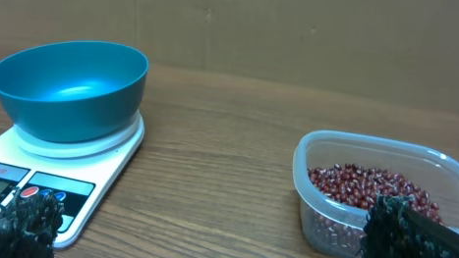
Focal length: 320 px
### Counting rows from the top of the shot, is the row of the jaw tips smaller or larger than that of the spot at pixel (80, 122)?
Larger.

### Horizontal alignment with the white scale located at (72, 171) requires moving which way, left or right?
Left.

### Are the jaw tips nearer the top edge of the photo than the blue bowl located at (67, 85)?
No.

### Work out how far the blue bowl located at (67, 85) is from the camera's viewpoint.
42.9 centimeters.

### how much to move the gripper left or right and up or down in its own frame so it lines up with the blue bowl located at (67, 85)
20.3 centimeters to the left, then 9.5 centimeters down.

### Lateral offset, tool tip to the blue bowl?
20.3 centimeters to the left.

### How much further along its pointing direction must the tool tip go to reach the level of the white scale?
19.2 centimeters.

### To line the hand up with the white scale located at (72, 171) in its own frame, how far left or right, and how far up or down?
14.9 centimeters to the left, then 13.5 centimeters down.

